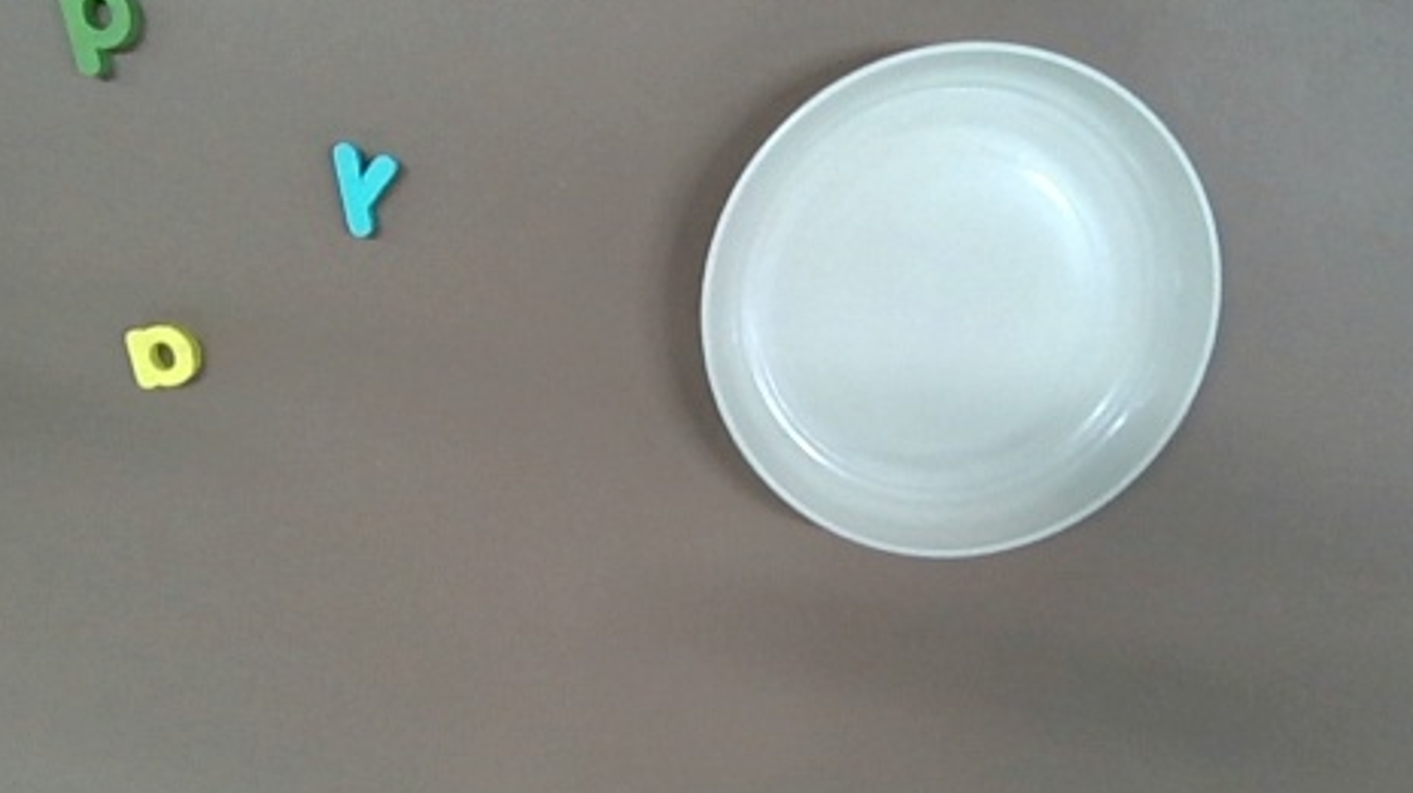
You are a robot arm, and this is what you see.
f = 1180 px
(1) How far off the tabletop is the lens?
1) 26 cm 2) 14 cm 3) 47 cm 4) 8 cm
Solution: 3
